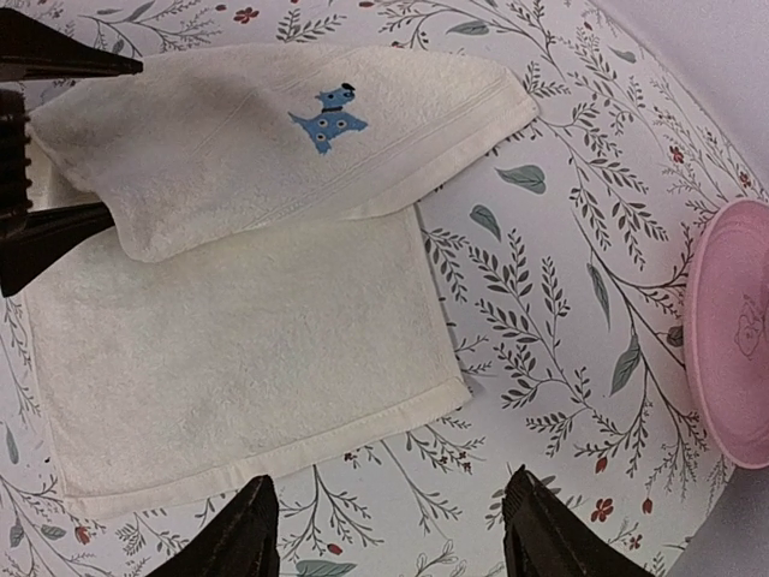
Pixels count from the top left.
The towel at (279, 345): nearer than 30 centimeters to the end effector's fingertips?
1. No
2. Yes
2
